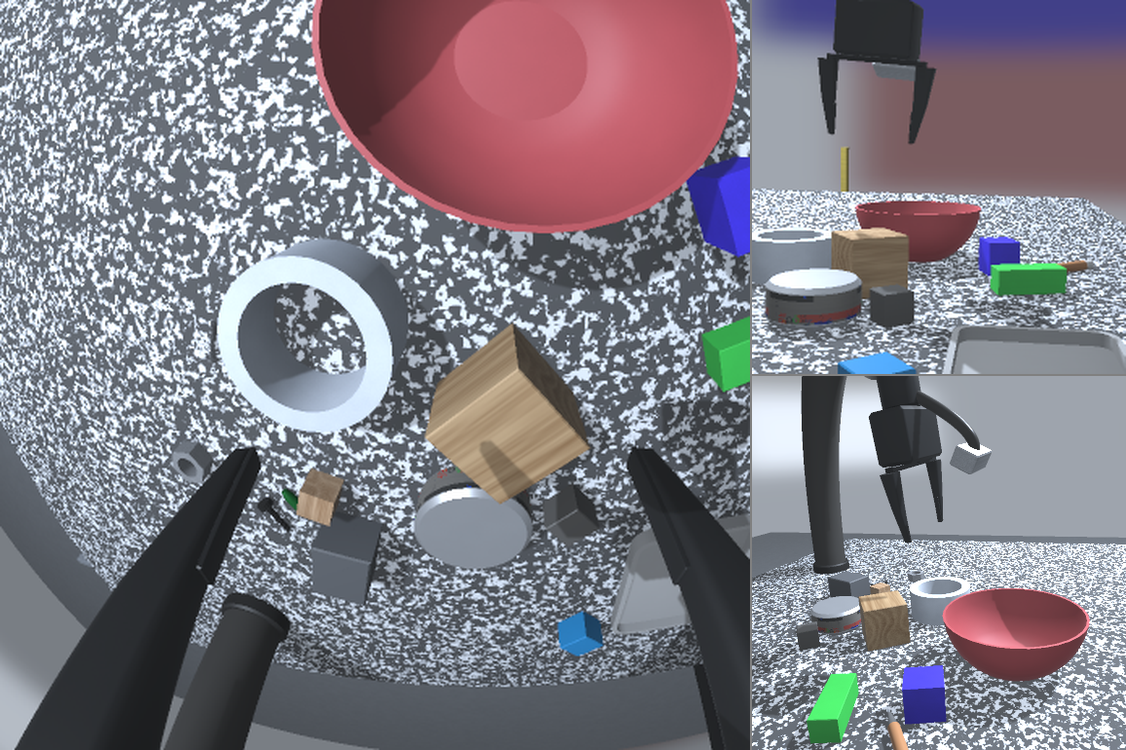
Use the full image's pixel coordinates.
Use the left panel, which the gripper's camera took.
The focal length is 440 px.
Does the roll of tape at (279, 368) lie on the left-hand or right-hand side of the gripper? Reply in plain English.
The roll of tape at (279, 368) is positioned to the gripper's left.
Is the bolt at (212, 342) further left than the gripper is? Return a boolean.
True
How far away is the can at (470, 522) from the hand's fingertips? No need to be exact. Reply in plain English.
The gap from the gripper tips to the can at (470, 522) is around 20 cm.
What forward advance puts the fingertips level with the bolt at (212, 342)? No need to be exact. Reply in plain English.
The axial distance from the jaws to the bolt at (212, 342) is 17 cm.
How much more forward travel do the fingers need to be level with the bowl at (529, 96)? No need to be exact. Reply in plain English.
Only counting the approach direction, the bowl at (529, 96) is forward of the fingertip plane by 16 cm.
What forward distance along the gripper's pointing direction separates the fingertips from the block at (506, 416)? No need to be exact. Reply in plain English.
Only counting the approach direction, the block at (506, 416) is forward of the fingertip plane by 9 cm.
